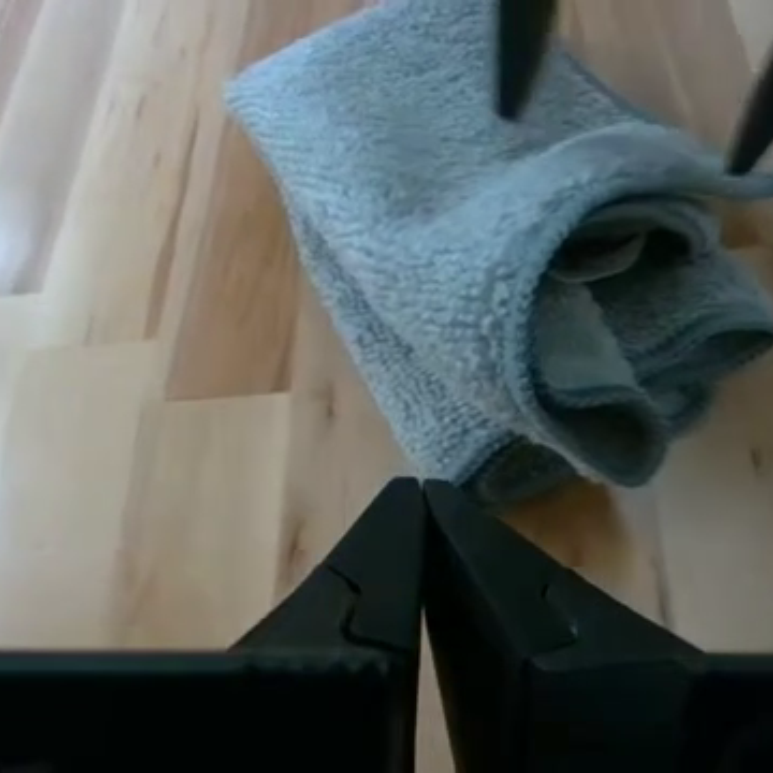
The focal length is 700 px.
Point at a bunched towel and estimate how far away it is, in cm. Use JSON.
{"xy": [643, 172], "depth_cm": 13.1}
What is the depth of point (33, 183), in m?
0.252
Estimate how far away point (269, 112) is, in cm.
17.7
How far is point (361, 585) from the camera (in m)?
0.069
